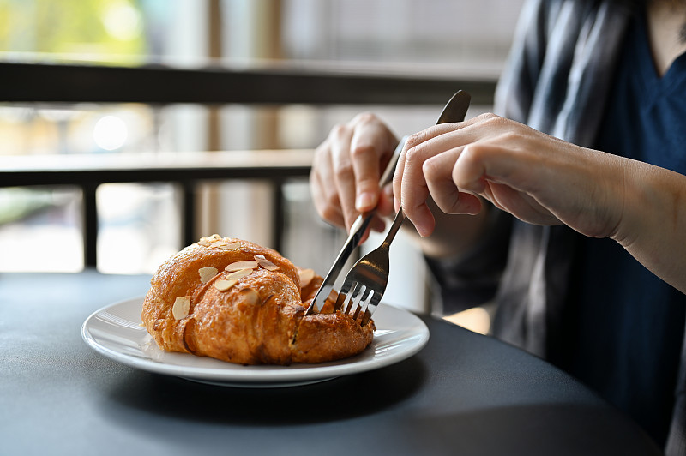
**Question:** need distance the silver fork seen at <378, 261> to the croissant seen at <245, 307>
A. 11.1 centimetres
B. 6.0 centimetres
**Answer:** A.

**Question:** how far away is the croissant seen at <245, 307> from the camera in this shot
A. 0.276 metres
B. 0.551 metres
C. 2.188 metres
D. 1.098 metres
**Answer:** B.

